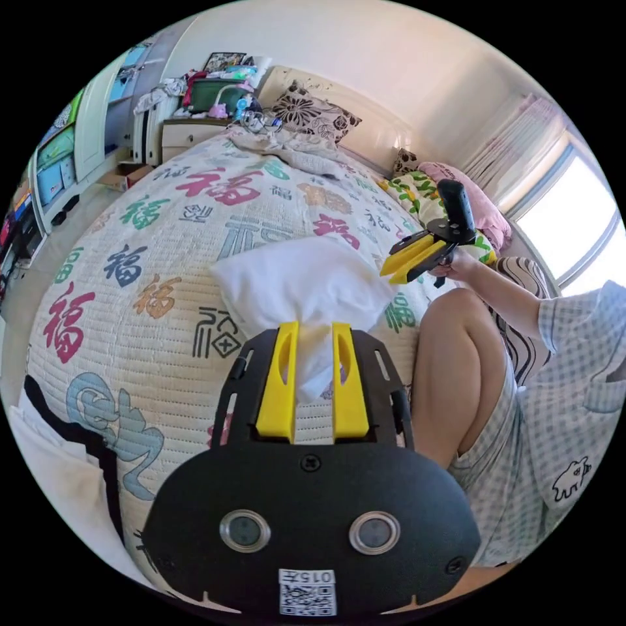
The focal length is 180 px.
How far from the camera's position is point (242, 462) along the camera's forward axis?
0.044 m

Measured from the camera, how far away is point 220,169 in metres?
0.364

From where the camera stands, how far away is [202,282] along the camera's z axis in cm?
20.7

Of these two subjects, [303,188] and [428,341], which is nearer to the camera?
[428,341]

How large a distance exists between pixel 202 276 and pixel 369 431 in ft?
0.809

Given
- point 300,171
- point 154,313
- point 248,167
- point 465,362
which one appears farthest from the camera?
point 300,171

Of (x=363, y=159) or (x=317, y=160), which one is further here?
(x=363, y=159)

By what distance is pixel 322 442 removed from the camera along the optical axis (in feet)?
0.566

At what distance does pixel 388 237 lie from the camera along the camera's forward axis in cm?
51.7

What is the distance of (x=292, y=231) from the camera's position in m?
0.332

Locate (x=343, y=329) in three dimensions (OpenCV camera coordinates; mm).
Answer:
(18, 7, 112)

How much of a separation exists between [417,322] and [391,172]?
173.3 cm

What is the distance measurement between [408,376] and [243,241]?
1.186 ft

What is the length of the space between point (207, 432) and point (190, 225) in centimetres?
30.3

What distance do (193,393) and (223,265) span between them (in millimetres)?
143

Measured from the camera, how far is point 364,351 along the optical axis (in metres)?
0.095

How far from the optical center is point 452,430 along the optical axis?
0.204 metres

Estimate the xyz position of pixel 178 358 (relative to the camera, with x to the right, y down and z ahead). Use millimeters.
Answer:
(-145, 42, 159)

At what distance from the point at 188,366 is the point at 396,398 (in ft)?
0.628

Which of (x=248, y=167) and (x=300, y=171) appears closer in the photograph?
(x=248, y=167)

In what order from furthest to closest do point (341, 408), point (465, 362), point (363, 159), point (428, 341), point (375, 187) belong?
point (363, 159), point (375, 187), point (428, 341), point (465, 362), point (341, 408)

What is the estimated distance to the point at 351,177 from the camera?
75.0 centimetres

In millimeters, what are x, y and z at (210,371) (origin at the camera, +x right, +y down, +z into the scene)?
(-109, 55, 169)
